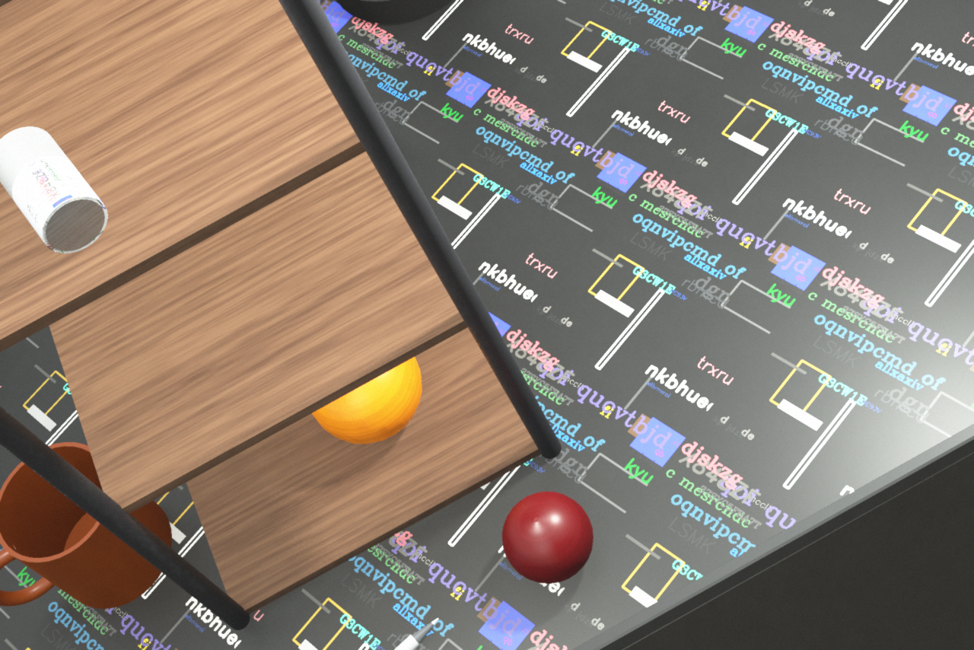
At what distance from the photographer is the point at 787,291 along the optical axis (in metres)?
1.021

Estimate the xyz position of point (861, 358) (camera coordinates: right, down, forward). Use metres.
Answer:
(0.240, 0.021, 0.983)

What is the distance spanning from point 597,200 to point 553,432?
0.644 feet

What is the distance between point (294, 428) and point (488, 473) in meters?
0.150

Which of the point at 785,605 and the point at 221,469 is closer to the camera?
the point at 785,605

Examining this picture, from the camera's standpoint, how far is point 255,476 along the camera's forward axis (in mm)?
1056

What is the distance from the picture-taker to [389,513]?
1.012 metres

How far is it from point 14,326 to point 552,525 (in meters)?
0.352

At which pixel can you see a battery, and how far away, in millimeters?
(50, 191), 714 millimeters

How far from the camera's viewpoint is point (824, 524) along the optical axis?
71.2 cm

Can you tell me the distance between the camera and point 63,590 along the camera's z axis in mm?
1027

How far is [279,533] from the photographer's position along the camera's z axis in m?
1.028

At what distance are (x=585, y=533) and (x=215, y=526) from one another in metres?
0.270

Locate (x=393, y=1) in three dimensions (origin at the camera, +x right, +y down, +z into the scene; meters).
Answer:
(-0.075, -0.257, 1.215)

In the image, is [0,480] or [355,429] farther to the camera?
[0,480]

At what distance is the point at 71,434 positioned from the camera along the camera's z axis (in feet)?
3.696

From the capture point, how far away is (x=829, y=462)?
95.3 centimetres
